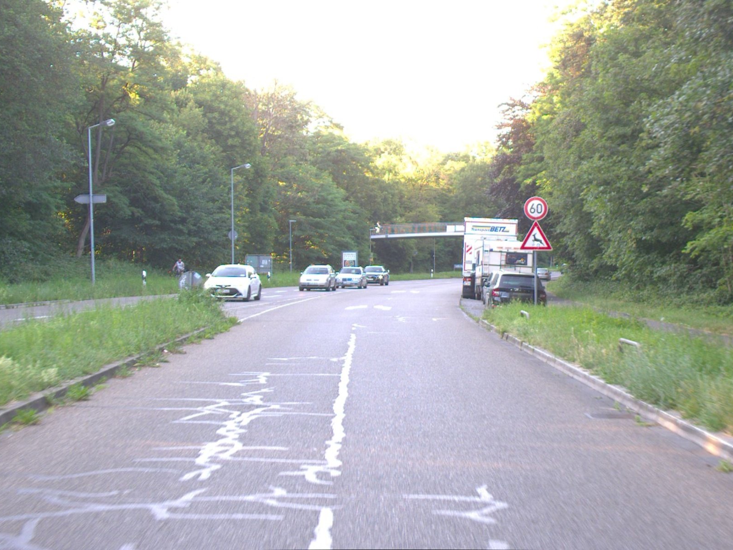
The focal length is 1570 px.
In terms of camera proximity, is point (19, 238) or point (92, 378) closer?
point (92, 378)

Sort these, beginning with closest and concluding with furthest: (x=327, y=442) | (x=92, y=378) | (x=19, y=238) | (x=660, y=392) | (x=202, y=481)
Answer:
1. (x=202, y=481)
2. (x=327, y=442)
3. (x=660, y=392)
4. (x=92, y=378)
5. (x=19, y=238)

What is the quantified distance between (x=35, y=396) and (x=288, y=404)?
2918mm

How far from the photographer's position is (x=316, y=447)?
13396 millimetres

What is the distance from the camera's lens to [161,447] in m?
13.1

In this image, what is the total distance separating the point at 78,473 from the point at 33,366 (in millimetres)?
6392

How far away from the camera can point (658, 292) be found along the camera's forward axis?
180 ft

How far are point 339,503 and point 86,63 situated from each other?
2421 inches

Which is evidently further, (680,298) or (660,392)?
(680,298)

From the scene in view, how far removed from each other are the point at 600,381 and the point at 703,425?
19.4ft

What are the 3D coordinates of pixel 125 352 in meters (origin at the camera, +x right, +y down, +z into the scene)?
(-3.42, 1.09, 22.32)

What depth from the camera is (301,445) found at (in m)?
13.4

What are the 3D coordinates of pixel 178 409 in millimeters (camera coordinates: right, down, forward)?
(-1971, 1403, 16548)

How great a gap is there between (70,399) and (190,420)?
1831 millimetres

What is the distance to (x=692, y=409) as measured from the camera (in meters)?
14.7

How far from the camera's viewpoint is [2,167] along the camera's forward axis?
220 feet

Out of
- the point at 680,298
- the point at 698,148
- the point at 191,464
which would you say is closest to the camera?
the point at 191,464

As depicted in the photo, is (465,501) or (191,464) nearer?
(465,501)

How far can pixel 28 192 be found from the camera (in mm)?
71309

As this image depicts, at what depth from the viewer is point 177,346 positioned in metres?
26.0

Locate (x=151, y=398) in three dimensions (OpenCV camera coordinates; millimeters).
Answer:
(-2438, 1387, 17823)

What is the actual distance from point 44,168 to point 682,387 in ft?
190

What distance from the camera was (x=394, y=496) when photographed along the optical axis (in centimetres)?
1046
